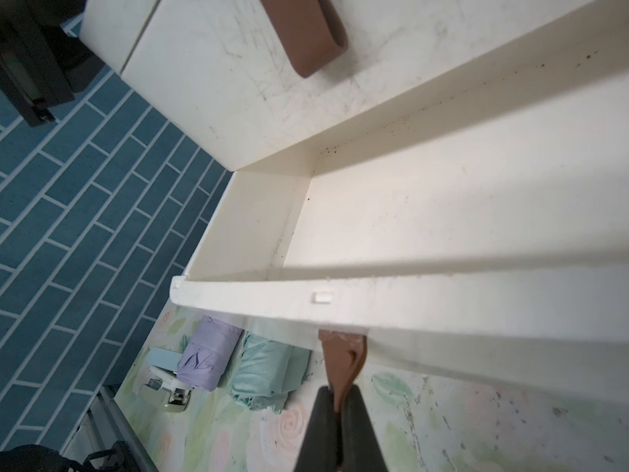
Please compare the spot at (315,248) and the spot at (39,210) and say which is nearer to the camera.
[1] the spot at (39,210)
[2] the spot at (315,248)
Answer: 2
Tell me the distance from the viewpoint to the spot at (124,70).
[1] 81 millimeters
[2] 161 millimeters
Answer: 2
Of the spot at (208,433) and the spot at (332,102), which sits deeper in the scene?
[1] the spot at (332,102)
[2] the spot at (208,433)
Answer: 2
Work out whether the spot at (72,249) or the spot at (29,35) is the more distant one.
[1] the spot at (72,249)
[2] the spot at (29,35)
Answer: 1
